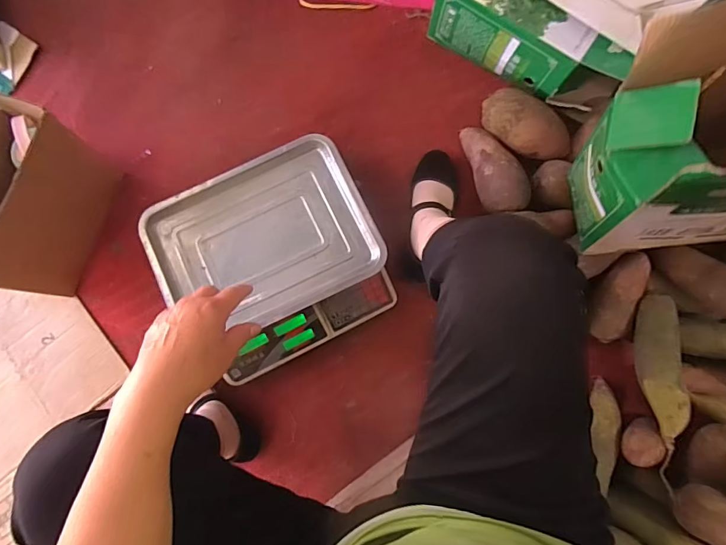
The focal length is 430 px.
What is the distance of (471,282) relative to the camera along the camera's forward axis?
38.4 centimetres

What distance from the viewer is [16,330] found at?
76.5 centimetres

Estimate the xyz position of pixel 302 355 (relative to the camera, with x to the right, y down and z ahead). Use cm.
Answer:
(-11.0, 14.7, 76.0)

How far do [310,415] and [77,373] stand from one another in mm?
438

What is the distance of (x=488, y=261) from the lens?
0.379 metres

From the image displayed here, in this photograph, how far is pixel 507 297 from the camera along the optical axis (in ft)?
1.227

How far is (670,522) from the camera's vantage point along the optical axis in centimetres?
66.0

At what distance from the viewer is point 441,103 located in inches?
32.97

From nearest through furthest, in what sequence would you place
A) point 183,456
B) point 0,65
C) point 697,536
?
point 183,456 < point 697,536 < point 0,65

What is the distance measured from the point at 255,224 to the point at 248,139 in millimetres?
238

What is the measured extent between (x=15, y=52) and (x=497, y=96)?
0.953 m

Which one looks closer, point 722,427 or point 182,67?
point 722,427

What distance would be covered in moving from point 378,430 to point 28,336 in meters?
0.669

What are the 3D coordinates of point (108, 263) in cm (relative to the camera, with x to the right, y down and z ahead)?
(-48.4, -1.7, 78.4)

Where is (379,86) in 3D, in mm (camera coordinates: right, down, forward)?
(30, -364, 853)

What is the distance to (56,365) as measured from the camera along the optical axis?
0.763 meters

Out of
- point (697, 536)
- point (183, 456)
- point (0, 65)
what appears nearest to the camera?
point (183, 456)

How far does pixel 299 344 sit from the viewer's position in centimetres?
74.2

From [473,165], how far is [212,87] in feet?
1.768

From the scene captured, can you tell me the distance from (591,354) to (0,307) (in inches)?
42.88

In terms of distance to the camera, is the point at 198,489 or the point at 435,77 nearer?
the point at 198,489

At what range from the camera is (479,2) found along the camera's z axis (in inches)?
28.35

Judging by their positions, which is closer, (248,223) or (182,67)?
(248,223)
